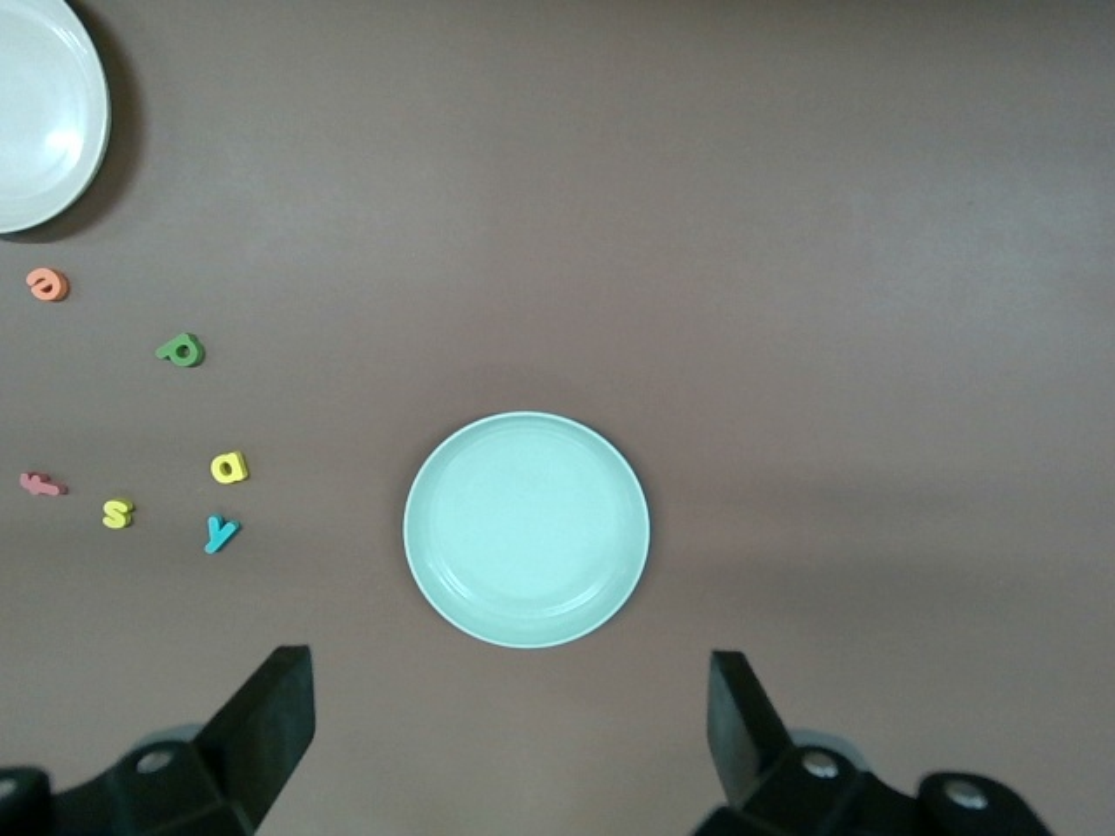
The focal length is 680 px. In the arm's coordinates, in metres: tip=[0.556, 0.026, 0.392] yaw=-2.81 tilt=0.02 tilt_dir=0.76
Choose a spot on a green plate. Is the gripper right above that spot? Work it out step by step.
Green plate: at (528, 521)
Where the gripper would land: (554, 434)
Offset right in the image ≈ -0.023 m
Offset up in the image ≈ -0.075 m
Image right, in the arm's axes = (cos(yaw), sin(yaw)) = (cos(-2.81), sin(-2.81)) = (-0.946, -0.326)
Image up, in the arm's axes = (-sin(yaw), cos(yaw)) = (0.326, -0.946)
Move = offset right · image right + offset up · image up = -0.023 · (-0.946, -0.326) + (-0.075) · (0.326, -0.946) = (-0.003, 0.078) m
Target = tip + move = (0.556, 0.026) + (-0.003, 0.078) = (0.553, 0.104) m
Distance to move = √((-0.003)² + 0.078²) = 0.078 m
Lined up (within 0.02 m)? 0.078 ≥ 0.02, so no
